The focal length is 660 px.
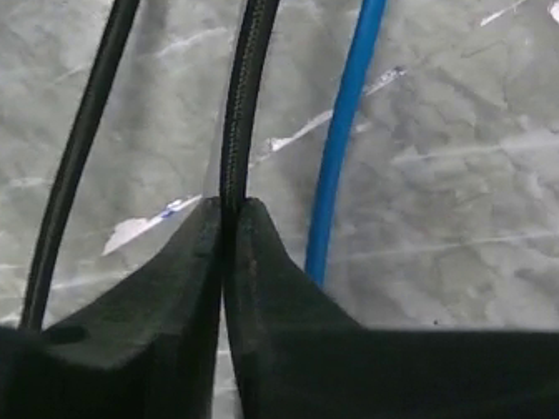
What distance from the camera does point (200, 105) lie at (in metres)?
0.188

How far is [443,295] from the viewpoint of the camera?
0.206 m

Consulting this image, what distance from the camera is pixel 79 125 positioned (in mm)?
172

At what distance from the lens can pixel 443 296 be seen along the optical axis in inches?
8.13

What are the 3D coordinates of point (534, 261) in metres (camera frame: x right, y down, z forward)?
(0.076, 0.015, 0.200)

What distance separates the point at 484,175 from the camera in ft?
0.625

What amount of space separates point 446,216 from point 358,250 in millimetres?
28

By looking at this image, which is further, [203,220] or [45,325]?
[45,325]

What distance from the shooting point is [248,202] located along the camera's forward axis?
142mm

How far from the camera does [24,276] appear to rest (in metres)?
0.214

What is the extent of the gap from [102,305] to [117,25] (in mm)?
97

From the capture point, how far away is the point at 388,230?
0.199 m

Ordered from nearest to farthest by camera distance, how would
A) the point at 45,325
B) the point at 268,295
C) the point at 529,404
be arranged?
the point at 529,404 < the point at 268,295 < the point at 45,325

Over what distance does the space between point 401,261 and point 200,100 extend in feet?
0.255

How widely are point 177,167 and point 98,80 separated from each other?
0.039m

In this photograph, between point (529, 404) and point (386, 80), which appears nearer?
point (529, 404)

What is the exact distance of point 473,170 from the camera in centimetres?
19.0

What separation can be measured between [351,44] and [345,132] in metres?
0.024

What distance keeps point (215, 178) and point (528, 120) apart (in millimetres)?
91

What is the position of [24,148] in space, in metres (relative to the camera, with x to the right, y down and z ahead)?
(-0.078, -0.019, 0.196)

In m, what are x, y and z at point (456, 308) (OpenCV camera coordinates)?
(0.054, 0.030, 0.208)

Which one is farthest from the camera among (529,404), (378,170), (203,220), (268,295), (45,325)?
(45,325)

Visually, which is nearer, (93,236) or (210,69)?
(210,69)
